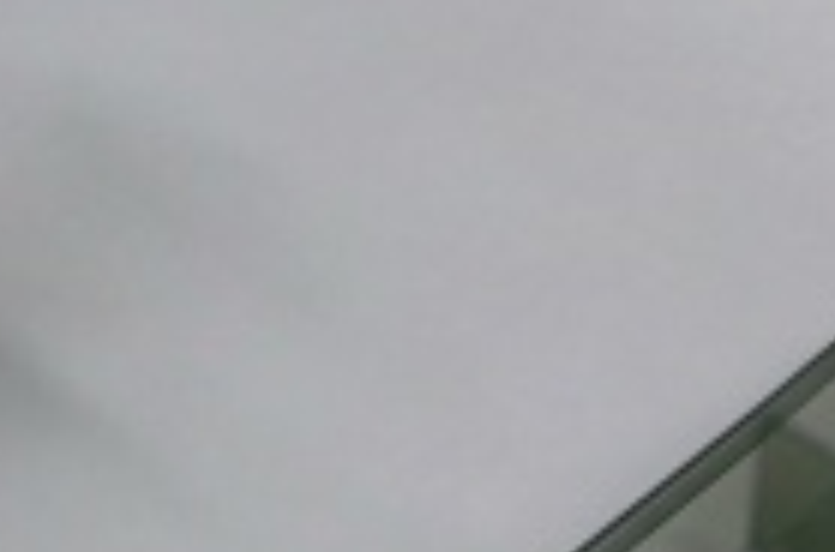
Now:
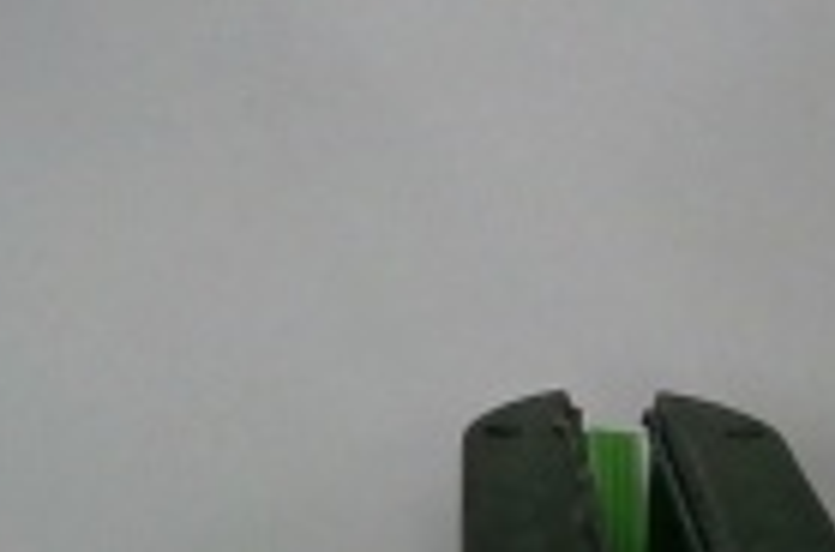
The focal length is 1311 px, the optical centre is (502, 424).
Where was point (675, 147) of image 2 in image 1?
out of view
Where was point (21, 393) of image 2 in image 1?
out of view
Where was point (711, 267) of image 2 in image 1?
out of view
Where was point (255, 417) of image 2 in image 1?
out of view
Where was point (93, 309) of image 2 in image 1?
out of view
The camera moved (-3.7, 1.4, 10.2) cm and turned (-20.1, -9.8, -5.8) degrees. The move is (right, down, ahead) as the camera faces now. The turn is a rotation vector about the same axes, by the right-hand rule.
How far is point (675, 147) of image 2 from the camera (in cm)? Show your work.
Same point in image 1: out of view, so can't triangulate
Depth ~ 13.1 cm
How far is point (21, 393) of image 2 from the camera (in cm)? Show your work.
Same point in image 1: out of view, so can't triangulate
Depth ~ 13.1 cm
